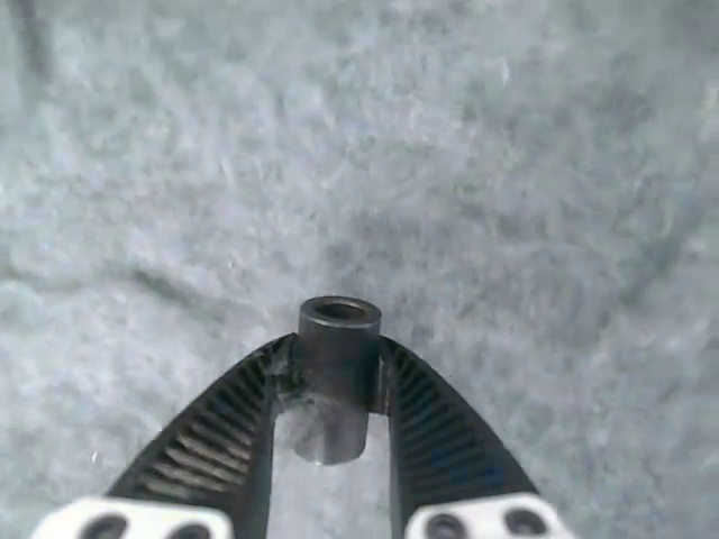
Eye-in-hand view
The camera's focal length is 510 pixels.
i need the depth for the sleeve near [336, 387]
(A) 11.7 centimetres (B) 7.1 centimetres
(A) 11.7 centimetres
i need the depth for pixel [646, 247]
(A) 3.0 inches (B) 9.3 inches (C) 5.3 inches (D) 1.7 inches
(C) 5.3 inches
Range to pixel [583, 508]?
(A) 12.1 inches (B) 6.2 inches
(B) 6.2 inches
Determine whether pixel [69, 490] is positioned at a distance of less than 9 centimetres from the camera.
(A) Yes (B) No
(B) No
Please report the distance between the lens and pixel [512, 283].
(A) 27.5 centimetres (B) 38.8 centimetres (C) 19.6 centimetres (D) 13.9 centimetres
(D) 13.9 centimetres
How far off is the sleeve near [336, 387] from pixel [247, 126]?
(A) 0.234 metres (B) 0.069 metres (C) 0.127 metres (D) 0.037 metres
(B) 0.069 metres
